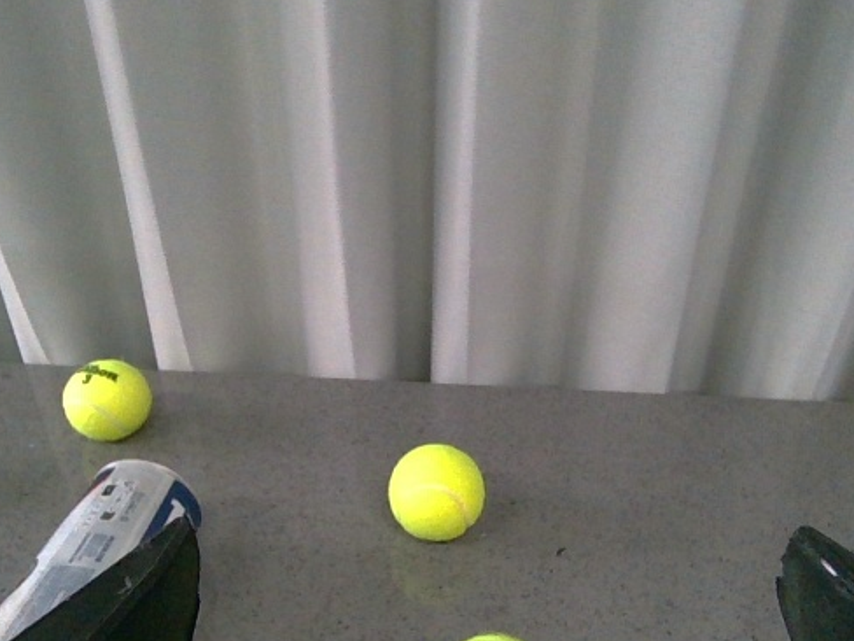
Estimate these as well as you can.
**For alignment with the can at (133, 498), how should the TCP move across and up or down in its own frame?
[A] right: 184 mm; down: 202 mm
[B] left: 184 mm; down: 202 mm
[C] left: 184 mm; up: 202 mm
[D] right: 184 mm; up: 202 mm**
[B] left: 184 mm; down: 202 mm

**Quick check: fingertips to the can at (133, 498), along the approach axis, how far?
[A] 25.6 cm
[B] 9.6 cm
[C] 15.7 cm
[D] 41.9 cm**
[A] 25.6 cm

